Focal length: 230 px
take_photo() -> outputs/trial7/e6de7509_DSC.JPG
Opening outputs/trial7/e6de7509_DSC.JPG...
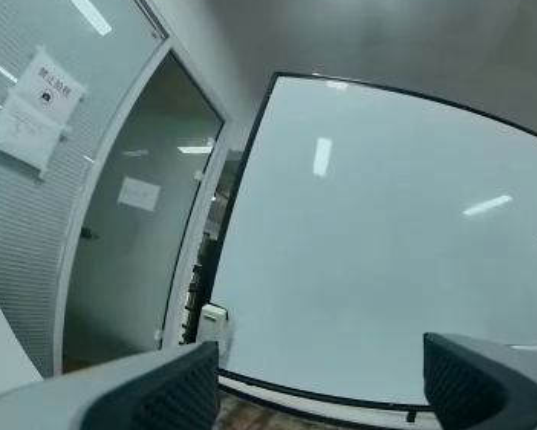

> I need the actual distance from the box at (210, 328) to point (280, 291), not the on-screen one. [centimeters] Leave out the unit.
17.8
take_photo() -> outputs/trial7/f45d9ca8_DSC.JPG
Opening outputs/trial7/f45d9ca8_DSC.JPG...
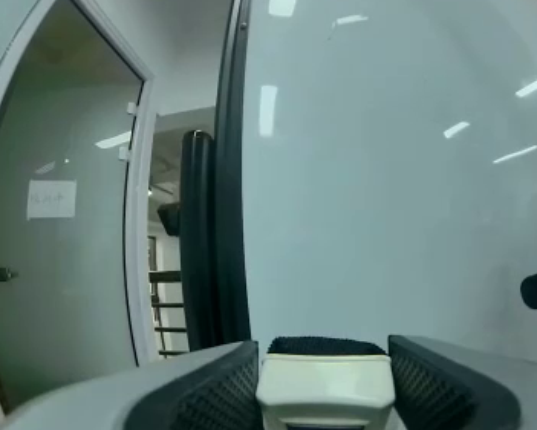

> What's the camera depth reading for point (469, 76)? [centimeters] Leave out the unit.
16.6
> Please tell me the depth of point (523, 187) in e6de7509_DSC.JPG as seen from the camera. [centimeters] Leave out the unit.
42.1
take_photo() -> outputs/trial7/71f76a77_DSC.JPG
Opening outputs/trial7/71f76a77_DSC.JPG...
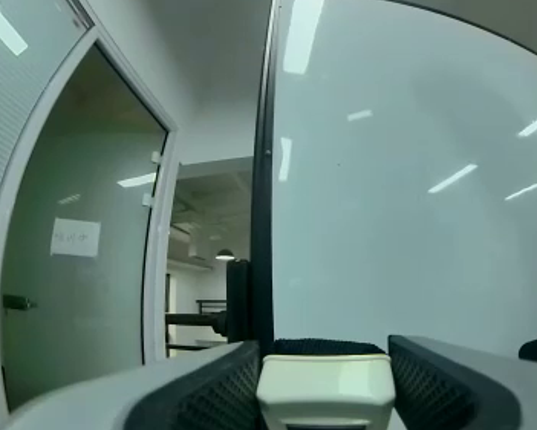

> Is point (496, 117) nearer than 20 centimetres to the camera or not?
No
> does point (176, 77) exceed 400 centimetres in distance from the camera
No
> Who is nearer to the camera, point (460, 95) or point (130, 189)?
point (460, 95)
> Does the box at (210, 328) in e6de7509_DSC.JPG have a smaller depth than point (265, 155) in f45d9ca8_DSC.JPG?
No
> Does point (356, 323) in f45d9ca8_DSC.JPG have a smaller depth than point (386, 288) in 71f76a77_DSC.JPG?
Yes
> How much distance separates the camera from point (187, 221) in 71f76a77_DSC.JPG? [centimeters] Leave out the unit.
334.1
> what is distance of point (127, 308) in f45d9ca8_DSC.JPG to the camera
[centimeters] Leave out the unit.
132.4
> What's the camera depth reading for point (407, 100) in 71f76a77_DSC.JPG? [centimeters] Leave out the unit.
26.0
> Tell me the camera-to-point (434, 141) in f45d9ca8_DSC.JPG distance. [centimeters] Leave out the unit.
15.7
